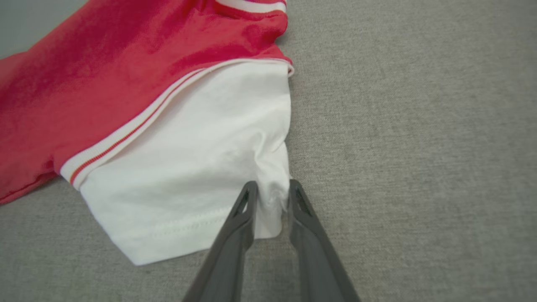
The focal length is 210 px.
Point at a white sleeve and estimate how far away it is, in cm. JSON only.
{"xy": [189, 167], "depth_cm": 10.0}
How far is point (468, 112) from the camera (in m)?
0.104
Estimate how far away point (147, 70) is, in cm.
14.5
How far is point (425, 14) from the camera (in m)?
0.146
